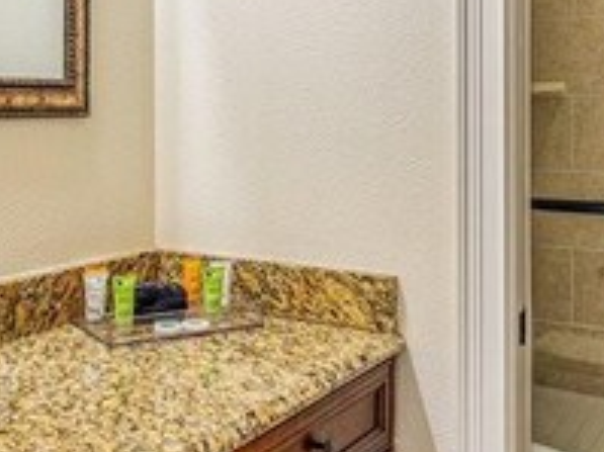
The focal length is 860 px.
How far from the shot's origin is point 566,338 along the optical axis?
3.04 metres

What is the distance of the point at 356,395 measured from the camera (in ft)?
4.80

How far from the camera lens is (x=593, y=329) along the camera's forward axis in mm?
3060

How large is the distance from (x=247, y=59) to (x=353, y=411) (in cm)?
69

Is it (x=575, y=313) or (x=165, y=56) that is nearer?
(x=165, y=56)

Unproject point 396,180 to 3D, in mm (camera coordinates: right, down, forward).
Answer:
(162, -87, 1563)

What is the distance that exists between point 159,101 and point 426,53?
0.59 meters

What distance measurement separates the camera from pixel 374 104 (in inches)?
61.5

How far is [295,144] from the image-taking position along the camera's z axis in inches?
64.6

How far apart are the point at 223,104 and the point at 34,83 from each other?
392mm

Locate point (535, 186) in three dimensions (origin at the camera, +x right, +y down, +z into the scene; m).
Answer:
(0.78, -0.15, 3.02)

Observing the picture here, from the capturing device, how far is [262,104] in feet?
5.47

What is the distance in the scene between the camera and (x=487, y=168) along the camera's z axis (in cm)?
149

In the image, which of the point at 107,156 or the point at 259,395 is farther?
the point at 107,156

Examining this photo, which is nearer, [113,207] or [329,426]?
[329,426]

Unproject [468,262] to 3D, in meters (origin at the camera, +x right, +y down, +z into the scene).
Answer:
(0.28, 0.05, 1.52)

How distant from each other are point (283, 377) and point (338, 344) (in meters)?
0.21

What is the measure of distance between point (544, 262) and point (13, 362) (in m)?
2.11

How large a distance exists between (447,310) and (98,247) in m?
0.67

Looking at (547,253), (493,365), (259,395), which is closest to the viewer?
(259,395)

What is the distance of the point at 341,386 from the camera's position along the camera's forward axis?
4.59 ft

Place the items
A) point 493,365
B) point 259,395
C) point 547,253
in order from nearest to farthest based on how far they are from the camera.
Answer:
point 259,395 → point 493,365 → point 547,253

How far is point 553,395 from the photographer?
3.01m
